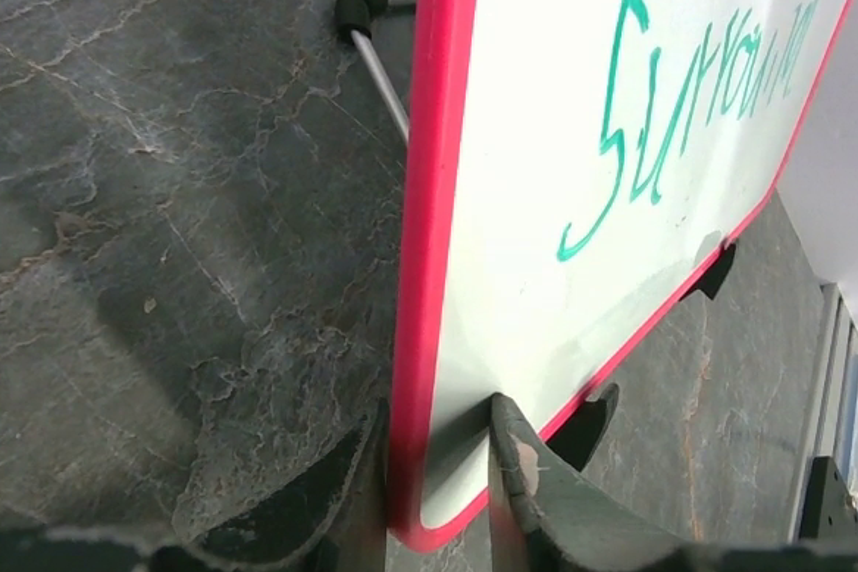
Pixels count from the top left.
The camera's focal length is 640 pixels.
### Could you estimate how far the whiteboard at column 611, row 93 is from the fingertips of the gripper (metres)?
~0.081 m.

